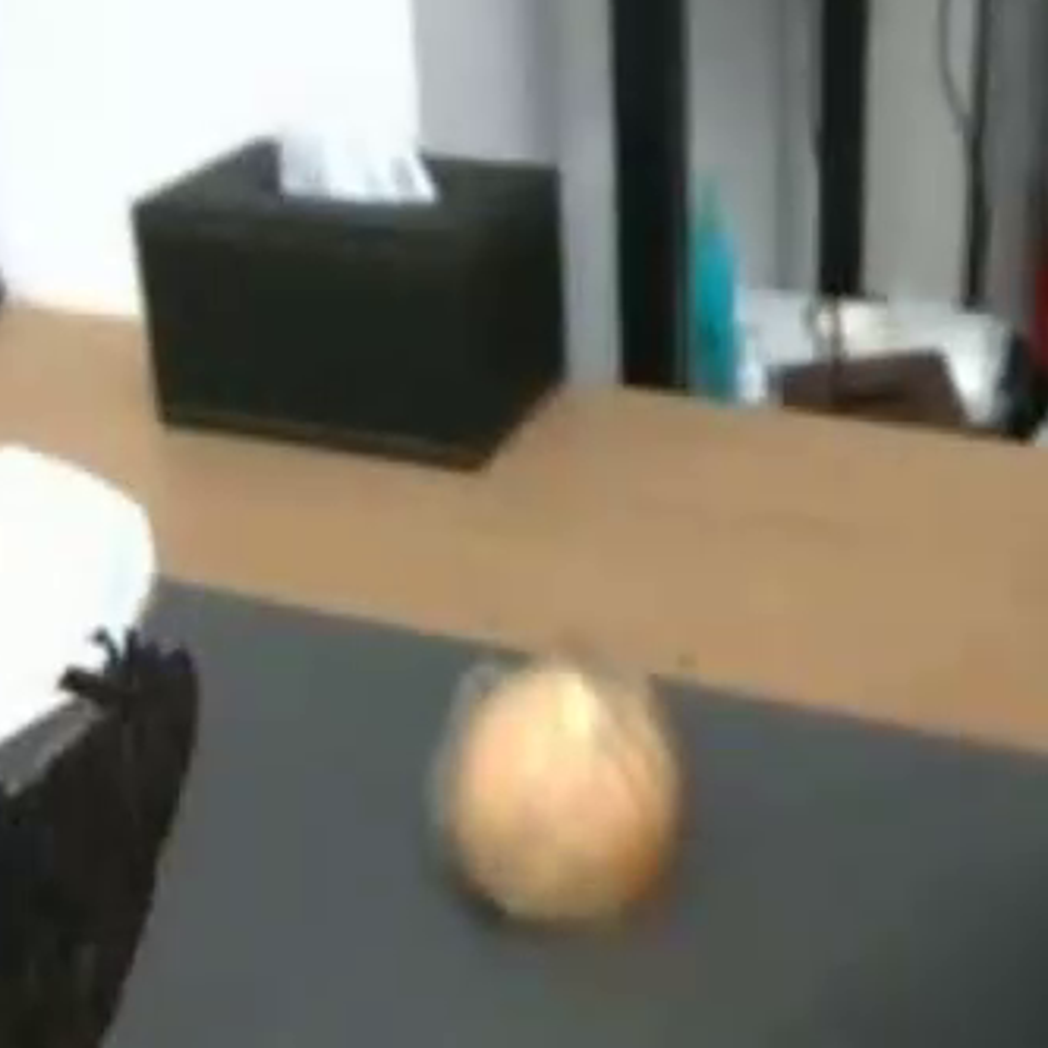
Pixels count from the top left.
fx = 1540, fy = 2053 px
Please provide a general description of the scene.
A blurry view shows a wooden tabletop partly covered by a dark grey mat, on which a round, pale orange object rests. A black tissue box stands further back on the table, and a white and black item is partly visible at the left edge. Behind the table are dark vertical posts, a teal object and some other clutter.
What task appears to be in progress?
Possibly approaching or picking up the round object
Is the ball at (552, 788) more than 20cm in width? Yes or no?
no
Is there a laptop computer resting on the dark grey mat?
No, there is no laptop on the mat.
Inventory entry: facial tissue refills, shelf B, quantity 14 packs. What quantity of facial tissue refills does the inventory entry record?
14 packs
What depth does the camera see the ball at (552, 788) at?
Looks like 51.2cm.
